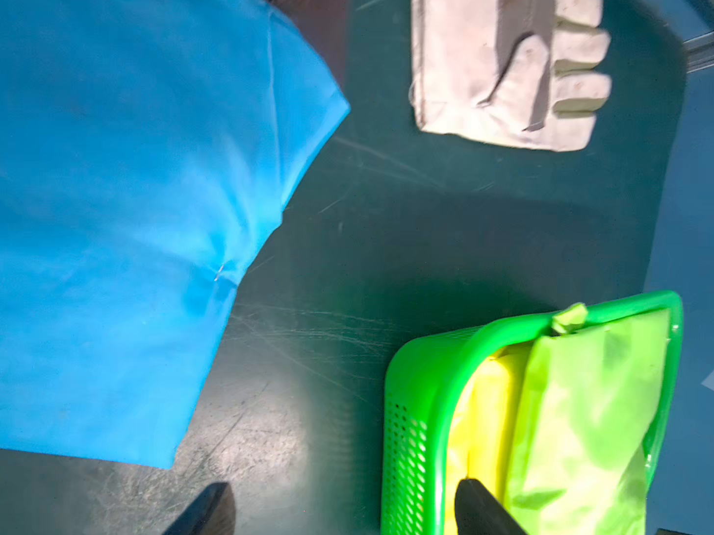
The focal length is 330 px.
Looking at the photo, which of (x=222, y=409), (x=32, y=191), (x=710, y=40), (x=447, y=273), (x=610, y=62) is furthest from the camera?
(x=710, y=40)

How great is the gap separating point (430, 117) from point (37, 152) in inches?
9.41

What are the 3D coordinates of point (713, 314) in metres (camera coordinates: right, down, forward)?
(0.543, 0.068, 0.513)

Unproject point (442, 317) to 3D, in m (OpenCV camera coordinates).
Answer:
(0.078, 0.044, 0.305)

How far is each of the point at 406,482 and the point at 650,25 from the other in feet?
1.867

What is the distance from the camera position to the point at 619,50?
0.396 meters

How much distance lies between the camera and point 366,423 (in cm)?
27.4

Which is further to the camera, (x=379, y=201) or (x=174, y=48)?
(x=379, y=201)

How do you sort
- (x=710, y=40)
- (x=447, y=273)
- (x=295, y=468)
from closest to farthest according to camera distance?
(x=295, y=468)
(x=447, y=273)
(x=710, y=40)

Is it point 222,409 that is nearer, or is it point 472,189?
point 222,409

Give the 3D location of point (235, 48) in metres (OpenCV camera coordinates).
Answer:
(-0.061, -0.103, 0.168)

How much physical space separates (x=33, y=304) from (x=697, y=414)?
2.704ft

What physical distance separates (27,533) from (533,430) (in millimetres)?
301

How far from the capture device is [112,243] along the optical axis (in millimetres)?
155

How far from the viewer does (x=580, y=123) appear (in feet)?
1.174

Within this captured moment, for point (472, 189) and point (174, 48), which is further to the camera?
point (472, 189)

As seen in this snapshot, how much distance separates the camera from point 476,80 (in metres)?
0.281

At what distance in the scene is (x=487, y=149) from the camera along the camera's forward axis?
306 mm

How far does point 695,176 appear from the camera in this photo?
511mm

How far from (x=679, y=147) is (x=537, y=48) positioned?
1.270 feet

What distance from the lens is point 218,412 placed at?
209mm

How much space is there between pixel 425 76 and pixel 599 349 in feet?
0.753

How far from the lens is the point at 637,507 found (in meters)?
0.325
